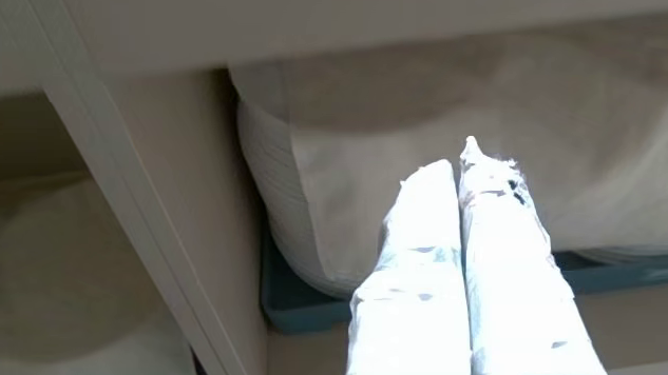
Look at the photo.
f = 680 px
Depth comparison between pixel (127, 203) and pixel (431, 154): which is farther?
Pixel (431, 154).
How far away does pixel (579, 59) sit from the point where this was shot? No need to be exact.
20 inches.
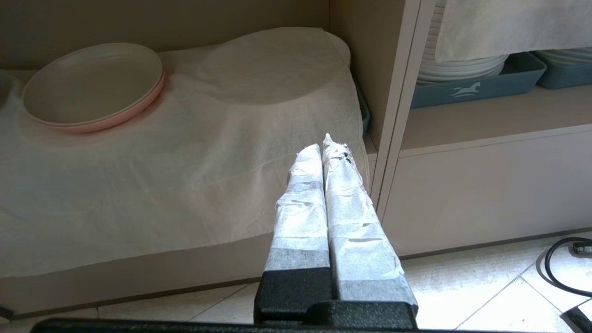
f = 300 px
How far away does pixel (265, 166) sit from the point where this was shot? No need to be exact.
15 inches.
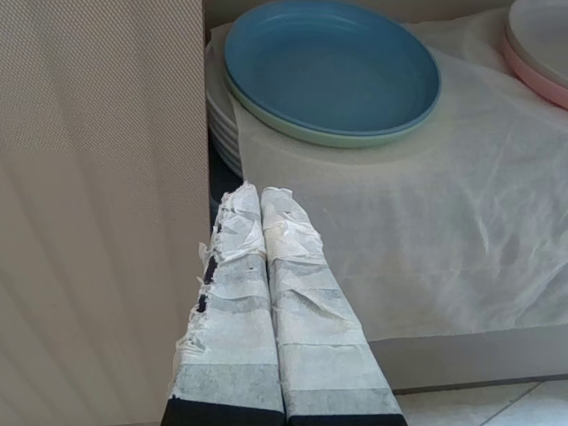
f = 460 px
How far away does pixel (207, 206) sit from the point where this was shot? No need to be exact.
12 inches.
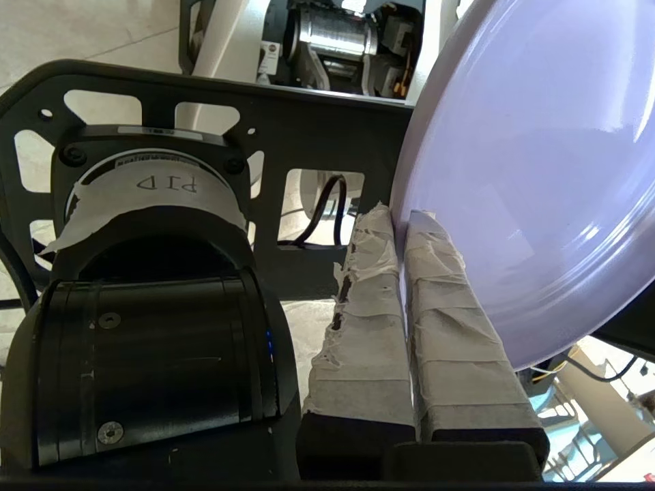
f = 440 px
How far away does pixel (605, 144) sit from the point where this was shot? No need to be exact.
7 inches.
